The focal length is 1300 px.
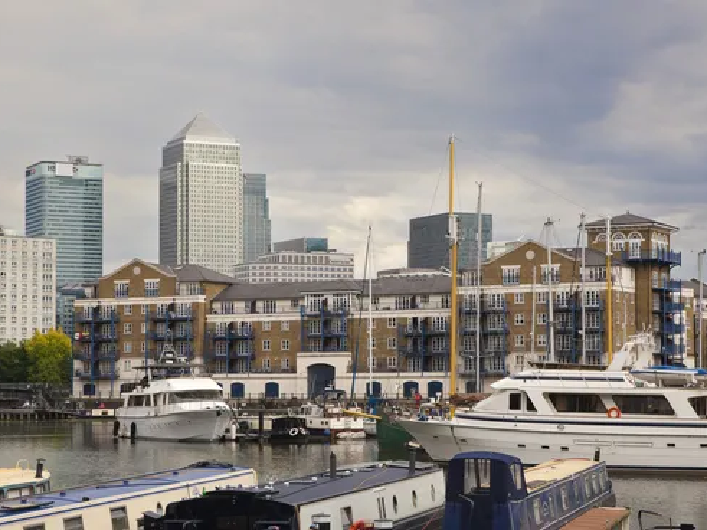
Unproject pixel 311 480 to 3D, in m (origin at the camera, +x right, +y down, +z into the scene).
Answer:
(-1.06, 5.46, 32.88)

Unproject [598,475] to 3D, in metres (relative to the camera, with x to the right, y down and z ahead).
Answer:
(7.61, 6.56, 40.31)

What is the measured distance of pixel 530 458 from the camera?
63061 mm

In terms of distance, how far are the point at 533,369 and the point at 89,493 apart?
118 ft

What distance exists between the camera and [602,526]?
33.2 metres

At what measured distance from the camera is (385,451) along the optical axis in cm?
7593

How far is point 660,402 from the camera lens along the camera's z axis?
6269 cm

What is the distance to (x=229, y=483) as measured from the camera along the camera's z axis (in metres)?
36.5

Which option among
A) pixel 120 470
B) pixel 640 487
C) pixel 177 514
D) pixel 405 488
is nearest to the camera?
pixel 177 514

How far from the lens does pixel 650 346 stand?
6950cm

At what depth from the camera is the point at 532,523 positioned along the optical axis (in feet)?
97.5

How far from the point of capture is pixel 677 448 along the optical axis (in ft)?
203

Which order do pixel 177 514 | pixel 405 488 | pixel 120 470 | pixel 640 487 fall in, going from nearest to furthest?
pixel 177 514
pixel 405 488
pixel 640 487
pixel 120 470

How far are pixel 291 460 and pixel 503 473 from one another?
4864cm

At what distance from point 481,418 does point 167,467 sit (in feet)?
60.3

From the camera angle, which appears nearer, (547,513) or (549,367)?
(547,513)

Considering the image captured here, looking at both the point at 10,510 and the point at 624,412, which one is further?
the point at 624,412

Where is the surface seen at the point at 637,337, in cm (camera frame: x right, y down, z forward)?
(1501, 385, 6857)

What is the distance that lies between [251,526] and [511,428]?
36753mm

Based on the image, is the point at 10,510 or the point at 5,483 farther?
the point at 5,483

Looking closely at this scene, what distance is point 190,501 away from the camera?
2787cm

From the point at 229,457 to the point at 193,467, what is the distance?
129 feet

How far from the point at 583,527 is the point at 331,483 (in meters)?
6.49
